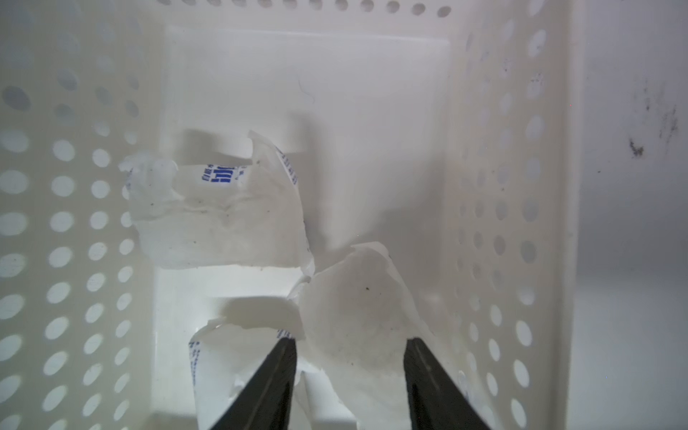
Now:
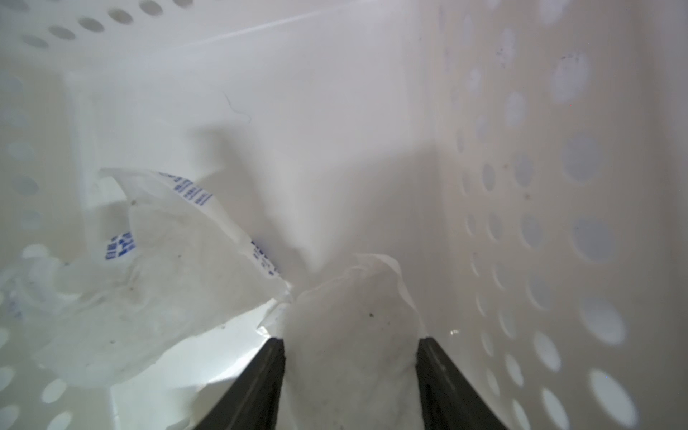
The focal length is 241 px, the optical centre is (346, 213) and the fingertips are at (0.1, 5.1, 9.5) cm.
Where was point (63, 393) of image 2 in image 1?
[130, 252]
